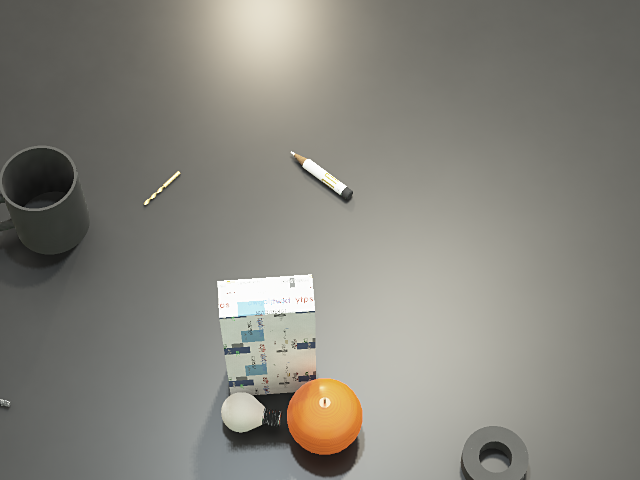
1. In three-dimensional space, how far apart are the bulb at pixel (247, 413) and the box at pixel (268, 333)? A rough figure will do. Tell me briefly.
The distance is about 11 cm.
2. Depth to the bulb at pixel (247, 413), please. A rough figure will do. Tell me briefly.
I'd say 132 cm.
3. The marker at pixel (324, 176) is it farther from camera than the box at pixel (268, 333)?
yes
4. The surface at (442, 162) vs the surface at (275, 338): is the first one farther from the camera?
yes
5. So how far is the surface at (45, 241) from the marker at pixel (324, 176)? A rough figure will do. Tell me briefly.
Roughly 30 cm.
